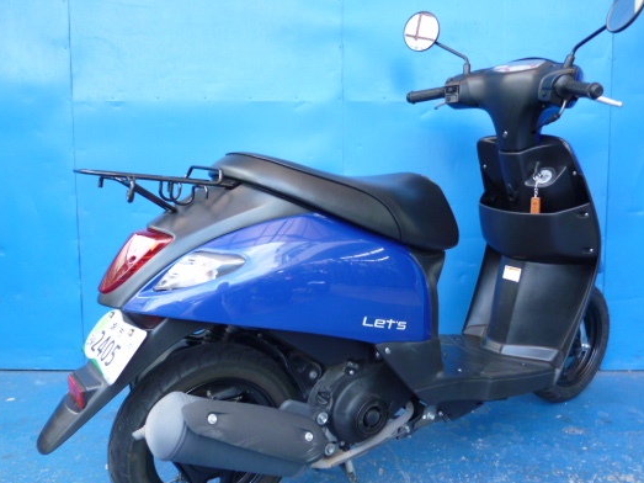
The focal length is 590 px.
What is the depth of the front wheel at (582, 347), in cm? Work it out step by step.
Edge pixels: (602, 293), (543, 400)
Actual size ≈ 38.4 cm
Size in pixels = sqrt((602 - 543)^2 + (400 - 293)^2) = 122 px
Distance from the camera = focal length * actual size / size in pixels = 590 * 38.4 / 122 = 185.7 cm
